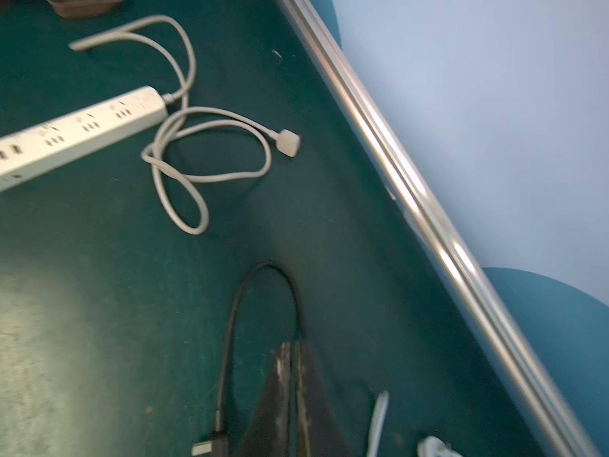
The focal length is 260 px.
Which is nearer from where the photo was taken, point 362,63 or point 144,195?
point 144,195

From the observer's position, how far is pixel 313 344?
13.72 inches

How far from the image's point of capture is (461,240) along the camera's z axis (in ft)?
1.216

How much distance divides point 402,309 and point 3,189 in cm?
54.5

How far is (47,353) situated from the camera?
25.5cm

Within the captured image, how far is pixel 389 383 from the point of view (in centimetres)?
36.6

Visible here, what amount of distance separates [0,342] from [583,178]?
2.009 ft

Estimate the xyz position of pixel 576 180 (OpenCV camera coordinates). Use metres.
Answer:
(0.281, -0.047, 0.283)

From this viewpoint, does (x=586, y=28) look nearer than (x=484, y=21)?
Yes

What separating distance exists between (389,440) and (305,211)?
11.77 inches

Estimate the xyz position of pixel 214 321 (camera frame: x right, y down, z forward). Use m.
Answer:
(-0.113, 0.107, 0.316)

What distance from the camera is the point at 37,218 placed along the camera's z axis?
0.282 meters

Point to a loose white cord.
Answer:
(176,166)

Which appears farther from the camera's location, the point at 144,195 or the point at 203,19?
the point at 203,19

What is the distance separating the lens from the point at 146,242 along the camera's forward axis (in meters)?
0.315

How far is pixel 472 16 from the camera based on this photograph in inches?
11.72

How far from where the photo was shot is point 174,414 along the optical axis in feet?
0.911

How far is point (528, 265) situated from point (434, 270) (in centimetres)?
12.5
